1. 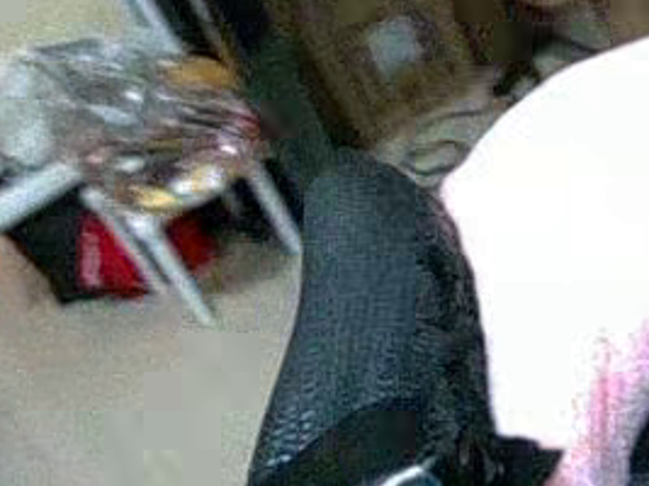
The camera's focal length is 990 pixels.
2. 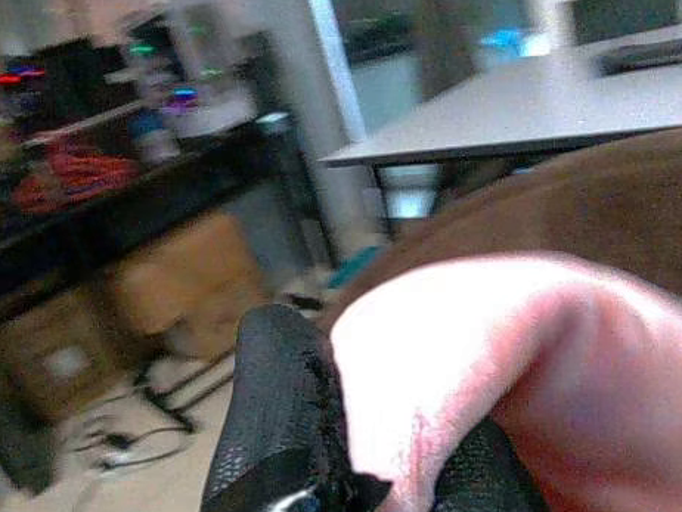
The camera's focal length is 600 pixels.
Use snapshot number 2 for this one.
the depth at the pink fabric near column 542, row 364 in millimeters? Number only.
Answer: 76
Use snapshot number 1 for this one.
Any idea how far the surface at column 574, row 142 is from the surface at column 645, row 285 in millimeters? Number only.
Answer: 14
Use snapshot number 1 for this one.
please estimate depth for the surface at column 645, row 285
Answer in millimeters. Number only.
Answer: 63
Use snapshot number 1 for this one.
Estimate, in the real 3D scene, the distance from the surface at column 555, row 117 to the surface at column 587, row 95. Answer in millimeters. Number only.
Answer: 3
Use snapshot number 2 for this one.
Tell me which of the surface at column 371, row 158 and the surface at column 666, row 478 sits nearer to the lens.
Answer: surface at column 666, row 478
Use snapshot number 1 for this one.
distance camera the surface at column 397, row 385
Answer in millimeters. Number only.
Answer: 62
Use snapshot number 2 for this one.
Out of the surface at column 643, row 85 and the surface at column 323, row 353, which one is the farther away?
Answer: surface at column 643, row 85
